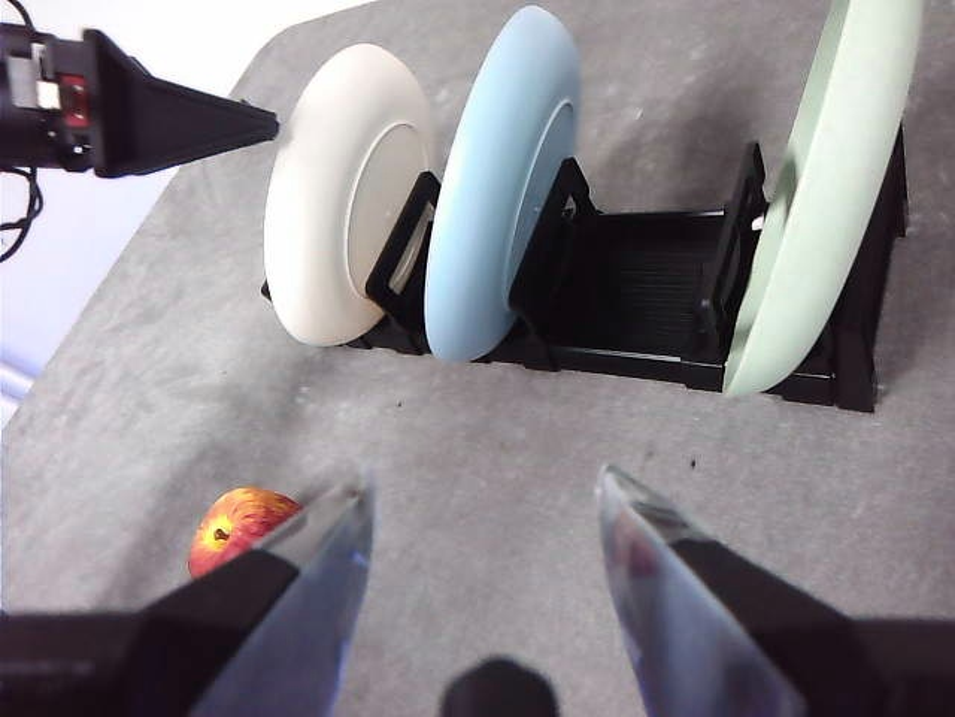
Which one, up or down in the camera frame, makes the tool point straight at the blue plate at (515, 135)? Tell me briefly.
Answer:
The answer is up.
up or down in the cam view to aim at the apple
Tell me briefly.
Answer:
Go down to aim at the apple.
